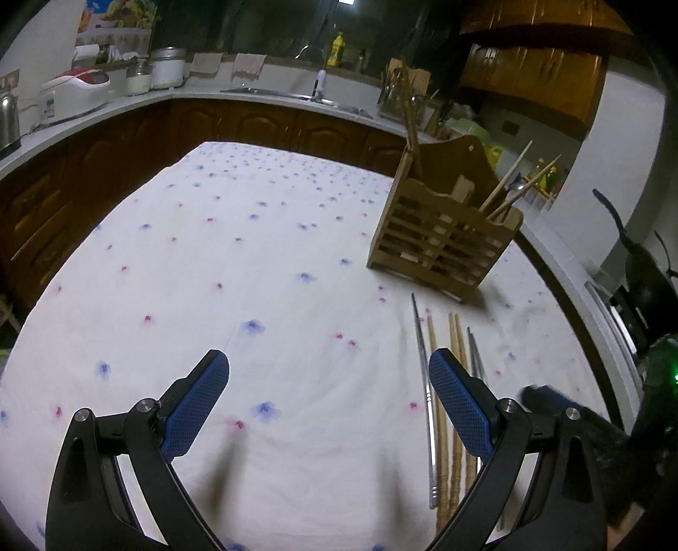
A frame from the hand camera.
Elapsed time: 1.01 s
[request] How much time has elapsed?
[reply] The elapsed time is 1.01 s.
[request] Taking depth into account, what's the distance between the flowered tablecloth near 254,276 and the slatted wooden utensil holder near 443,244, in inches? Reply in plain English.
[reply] Between the flowered tablecloth near 254,276 and the slatted wooden utensil holder near 443,244, the distance is 7.9 inches.
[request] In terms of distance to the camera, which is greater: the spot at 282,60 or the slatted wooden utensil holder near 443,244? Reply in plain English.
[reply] Given the spot at 282,60 and the slatted wooden utensil holder near 443,244, the farther one from the lens is the spot at 282,60.
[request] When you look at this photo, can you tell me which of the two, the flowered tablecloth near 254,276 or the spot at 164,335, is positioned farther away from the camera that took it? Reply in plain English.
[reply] In this photo, of the flowered tablecloth near 254,276 and the spot at 164,335, the more distant one is the flowered tablecloth near 254,276.
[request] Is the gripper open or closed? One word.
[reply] Open
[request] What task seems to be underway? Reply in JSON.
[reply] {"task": "putting chopsticks into a holder"}
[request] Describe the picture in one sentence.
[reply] A gripper with blue pads reaches over a kitchen table with a spotted white cloth, where chopsticks lie near a slatted wooden holder, with counters and cabinets behind.
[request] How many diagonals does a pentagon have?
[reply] A pentagon has five diagonals.
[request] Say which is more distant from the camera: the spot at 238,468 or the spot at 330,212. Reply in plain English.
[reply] Comparing how far the spot at 238,468 and the spot at 330,212 are from the camera, the farther is the spot at 330,212.
